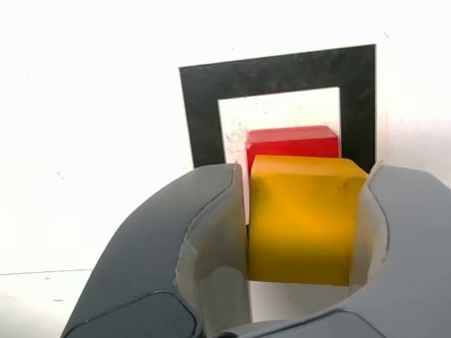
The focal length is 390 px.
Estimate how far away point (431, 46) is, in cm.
18.6
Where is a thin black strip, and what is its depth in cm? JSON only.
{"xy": [346, 69], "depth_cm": 19.2}
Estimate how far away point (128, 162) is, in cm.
21.6
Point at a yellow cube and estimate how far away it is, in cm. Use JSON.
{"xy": [313, 227], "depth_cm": 12.3}
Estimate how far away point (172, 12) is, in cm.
18.9
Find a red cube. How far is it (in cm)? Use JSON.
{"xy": [317, 141], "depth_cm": 17.1}
